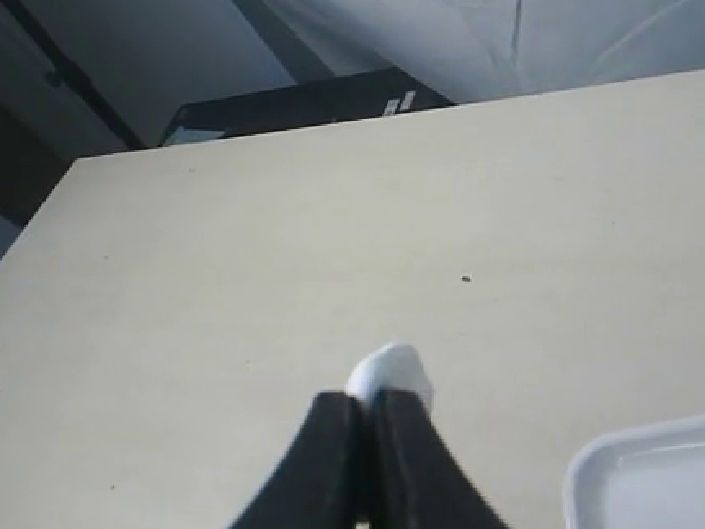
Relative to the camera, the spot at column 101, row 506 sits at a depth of 0.611 metres.
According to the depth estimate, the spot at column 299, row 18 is 1.191 metres from the camera.
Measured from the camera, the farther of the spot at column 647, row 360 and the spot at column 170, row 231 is the spot at column 170, row 231.
